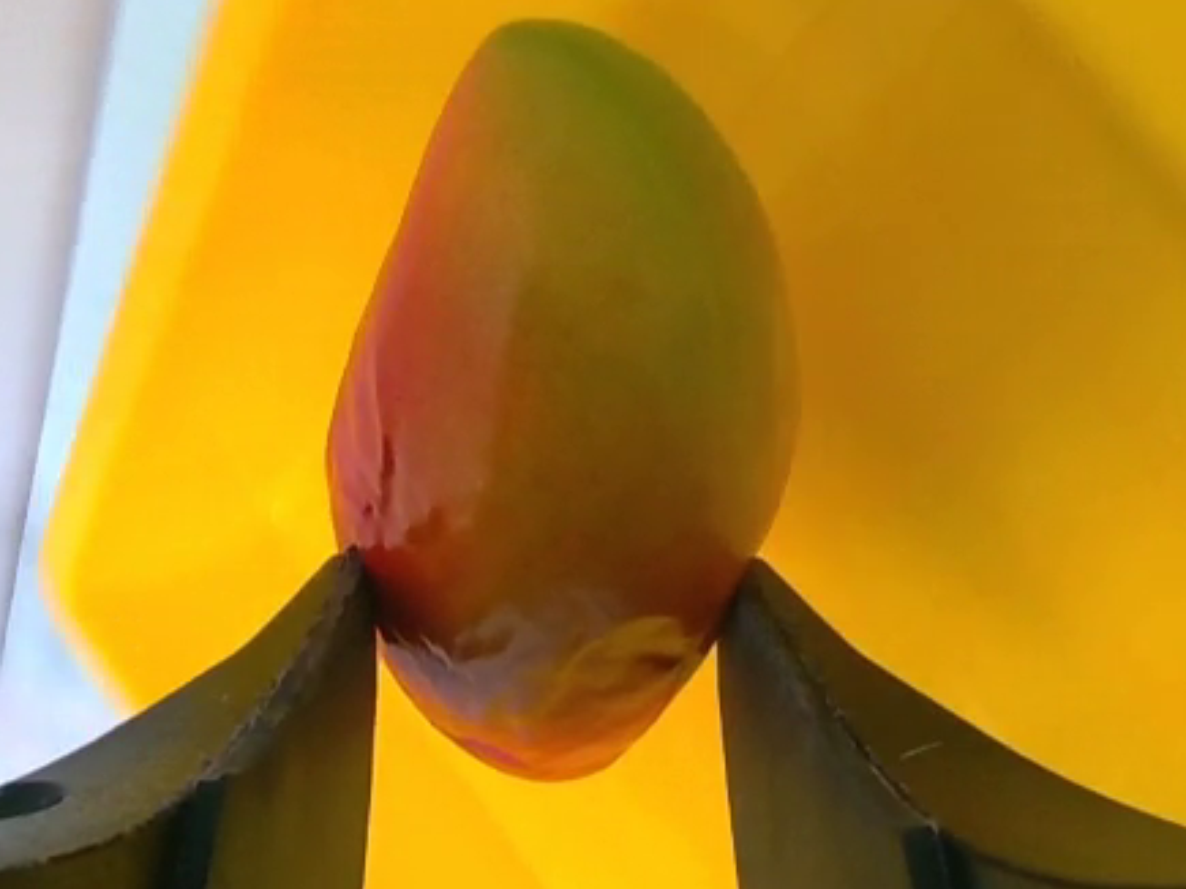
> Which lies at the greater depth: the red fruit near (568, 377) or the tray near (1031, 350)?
the tray
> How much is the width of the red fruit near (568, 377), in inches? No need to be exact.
about 2 in
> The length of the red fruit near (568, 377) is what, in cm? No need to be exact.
about 8 cm
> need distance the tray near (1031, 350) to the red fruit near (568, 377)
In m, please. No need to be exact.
about 0.10 m
